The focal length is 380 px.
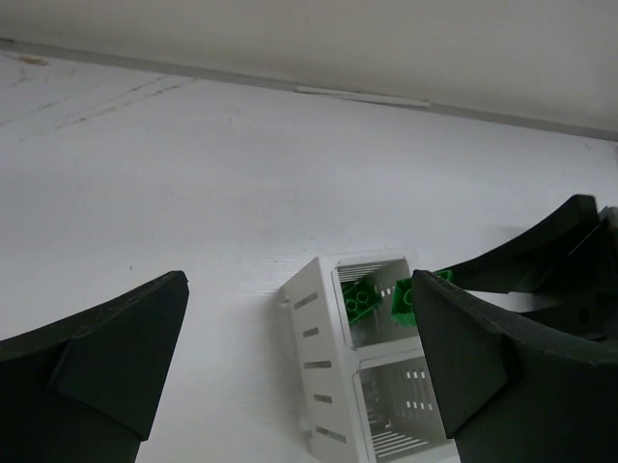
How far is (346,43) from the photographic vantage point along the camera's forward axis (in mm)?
511

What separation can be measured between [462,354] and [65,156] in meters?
0.479

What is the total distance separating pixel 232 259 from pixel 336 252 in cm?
13.4

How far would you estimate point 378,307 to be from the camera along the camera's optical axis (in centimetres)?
42.6

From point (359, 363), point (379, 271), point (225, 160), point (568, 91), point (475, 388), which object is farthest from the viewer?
point (568, 91)

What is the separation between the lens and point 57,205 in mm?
410

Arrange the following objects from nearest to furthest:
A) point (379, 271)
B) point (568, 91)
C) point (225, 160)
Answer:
point (379, 271) < point (225, 160) < point (568, 91)

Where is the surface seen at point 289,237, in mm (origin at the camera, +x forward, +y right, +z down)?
(481, -29, 1)

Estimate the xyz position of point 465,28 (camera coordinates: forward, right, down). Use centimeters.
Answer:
(49.9, 20.6, -27.8)

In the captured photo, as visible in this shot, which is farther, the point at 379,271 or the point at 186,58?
the point at 186,58

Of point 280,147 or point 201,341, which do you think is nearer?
point 201,341

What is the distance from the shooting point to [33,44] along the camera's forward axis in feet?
1.527

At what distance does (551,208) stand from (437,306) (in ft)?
2.140

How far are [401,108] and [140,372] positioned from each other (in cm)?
59.7

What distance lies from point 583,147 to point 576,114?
67 millimetres

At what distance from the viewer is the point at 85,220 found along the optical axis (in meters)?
0.414

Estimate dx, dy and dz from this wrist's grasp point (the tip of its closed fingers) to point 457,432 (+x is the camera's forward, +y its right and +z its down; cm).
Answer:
(-4.4, 4.7, 3.9)

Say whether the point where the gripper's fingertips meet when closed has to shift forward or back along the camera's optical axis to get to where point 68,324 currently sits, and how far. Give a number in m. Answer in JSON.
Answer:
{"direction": "back", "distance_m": 0.057}

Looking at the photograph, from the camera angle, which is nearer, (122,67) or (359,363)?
(359,363)

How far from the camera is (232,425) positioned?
39.1cm

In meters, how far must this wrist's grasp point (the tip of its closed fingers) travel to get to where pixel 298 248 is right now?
0.330

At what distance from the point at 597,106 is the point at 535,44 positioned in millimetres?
265

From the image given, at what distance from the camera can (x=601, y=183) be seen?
71.2 centimetres

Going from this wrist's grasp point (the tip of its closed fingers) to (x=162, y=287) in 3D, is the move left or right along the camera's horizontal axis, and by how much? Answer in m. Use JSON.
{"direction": "left", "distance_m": 0.045}

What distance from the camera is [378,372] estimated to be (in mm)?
429

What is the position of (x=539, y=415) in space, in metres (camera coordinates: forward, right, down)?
(0.067, 0.041, 0.032)

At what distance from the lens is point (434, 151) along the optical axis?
0.606m
